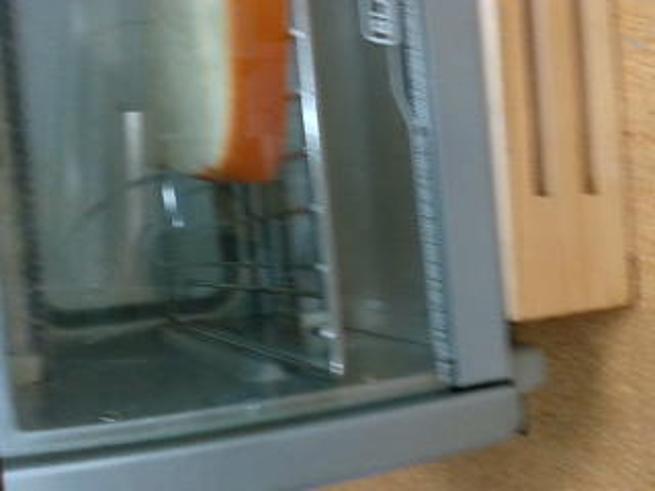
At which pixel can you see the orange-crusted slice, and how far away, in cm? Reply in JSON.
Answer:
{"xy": [230, 82], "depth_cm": 19.7}

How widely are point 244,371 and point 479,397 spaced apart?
3.26 inches

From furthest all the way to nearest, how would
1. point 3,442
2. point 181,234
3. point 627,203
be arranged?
point 181,234 > point 627,203 > point 3,442

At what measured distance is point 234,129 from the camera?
0.660ft

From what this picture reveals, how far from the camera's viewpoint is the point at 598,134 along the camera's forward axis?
9.59 inches

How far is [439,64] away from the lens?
0.713ft

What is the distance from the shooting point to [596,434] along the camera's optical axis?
273 millimetres

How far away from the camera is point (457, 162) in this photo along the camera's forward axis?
21.8 cm

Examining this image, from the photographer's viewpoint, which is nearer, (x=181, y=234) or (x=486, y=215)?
(x=486, y=215)

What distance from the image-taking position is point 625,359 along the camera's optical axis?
0.256 metres

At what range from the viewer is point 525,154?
8.87 inches

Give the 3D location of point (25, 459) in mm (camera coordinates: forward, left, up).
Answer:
(167, 83, -57)

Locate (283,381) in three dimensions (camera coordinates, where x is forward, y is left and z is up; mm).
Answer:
(210, 18, -46)

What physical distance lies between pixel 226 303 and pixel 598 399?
0.229 metres

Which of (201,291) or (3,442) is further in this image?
(201,291)

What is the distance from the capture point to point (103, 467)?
0.550ft

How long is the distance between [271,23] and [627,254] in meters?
0.163

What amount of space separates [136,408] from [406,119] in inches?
5.14

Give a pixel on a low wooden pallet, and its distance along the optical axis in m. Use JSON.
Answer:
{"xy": [563, 144], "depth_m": 0.235}
